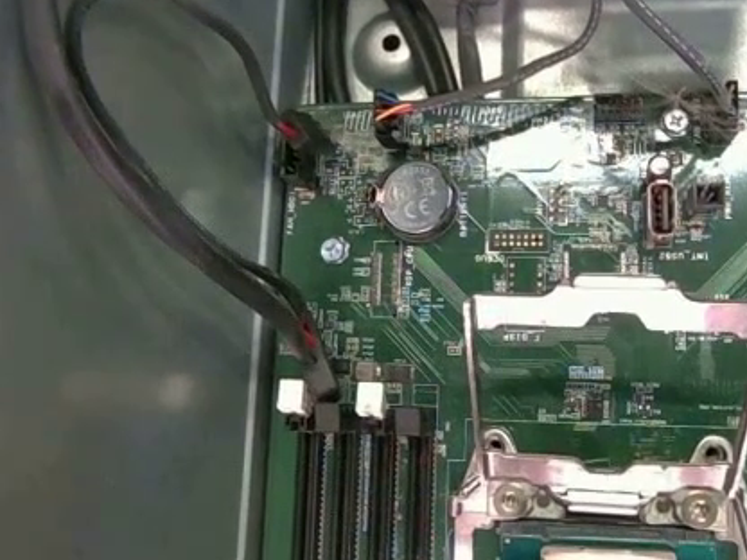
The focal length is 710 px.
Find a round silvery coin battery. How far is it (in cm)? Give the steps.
Location: (419, 196)
Edges: (394, 167), (440, 236)
Size in the image = √((440 − 394)² + (236 − 167)²) = 83 px
Real size ≈ 2.3 cm
Depth = focal length × real size / size in the image = 710 × 2.3 / 83 = 19.7 cm
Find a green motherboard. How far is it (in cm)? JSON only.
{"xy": [528, 200], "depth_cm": 19.6}
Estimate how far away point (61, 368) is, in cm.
12.0
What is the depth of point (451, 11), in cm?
22.7
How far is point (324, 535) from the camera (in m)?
0.186
